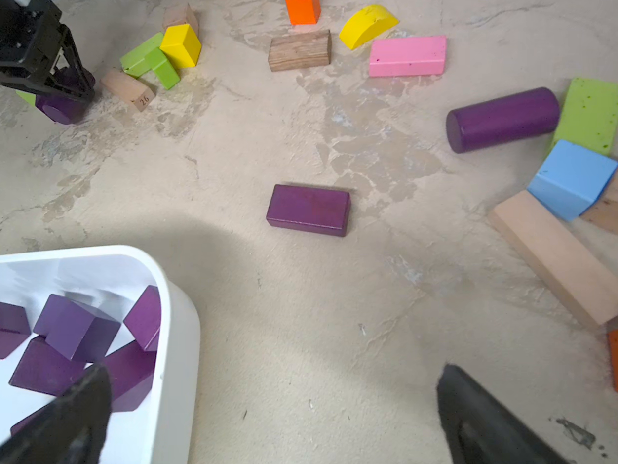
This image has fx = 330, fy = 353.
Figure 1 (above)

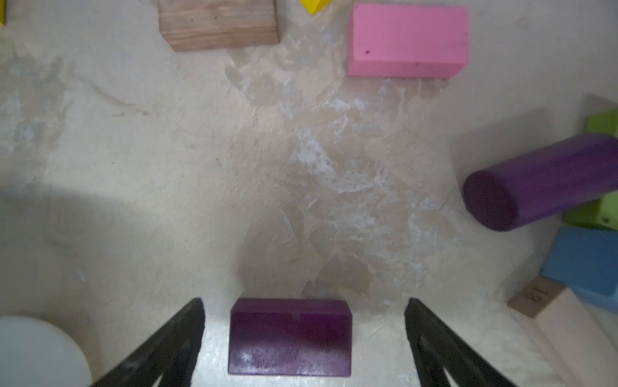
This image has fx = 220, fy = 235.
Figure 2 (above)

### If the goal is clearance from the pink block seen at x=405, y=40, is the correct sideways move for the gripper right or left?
left

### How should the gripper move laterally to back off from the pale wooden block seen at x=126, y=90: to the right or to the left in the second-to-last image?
right

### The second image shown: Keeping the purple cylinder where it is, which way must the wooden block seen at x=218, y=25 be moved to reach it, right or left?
right

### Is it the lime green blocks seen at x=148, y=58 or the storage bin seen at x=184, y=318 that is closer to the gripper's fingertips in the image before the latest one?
the storage bin

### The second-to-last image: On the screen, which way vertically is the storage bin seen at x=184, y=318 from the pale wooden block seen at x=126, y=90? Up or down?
down

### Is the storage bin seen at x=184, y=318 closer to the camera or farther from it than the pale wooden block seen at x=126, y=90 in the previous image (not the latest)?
closer

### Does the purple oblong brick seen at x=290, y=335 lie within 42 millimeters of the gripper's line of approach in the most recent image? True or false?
true

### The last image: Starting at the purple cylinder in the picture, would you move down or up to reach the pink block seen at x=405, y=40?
up

